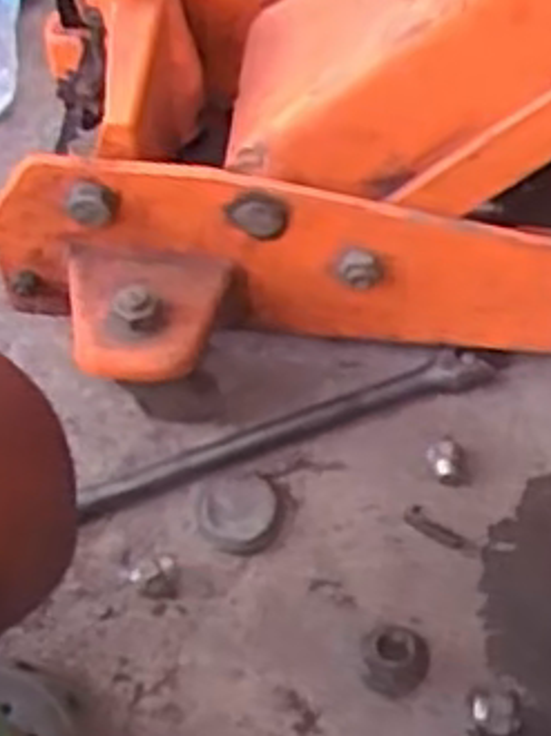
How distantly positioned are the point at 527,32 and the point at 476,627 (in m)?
0.331

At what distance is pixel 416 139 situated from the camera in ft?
2.309

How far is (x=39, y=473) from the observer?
35.5 cm

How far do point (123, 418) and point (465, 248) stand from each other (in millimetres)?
245

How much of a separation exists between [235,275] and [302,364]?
9.2 centimetres

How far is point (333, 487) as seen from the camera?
2.568 feet

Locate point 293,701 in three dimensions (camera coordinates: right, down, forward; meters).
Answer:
(0.010, 0.188, 0.705)

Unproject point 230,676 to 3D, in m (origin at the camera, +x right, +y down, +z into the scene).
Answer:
(-0.025, 0.176, 0.716)

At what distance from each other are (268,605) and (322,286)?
0.193 metres

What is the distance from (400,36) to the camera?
663 millimetres

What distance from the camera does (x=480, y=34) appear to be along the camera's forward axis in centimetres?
65.0

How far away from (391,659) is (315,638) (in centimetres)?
5.0

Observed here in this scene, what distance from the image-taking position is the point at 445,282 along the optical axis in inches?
29.85

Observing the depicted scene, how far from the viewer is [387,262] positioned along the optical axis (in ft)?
2.444

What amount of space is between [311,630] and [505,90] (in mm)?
319

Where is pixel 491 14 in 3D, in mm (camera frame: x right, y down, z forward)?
(108, -176, 641)

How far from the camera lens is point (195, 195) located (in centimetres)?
73.7

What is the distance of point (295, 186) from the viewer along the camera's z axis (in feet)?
2.386
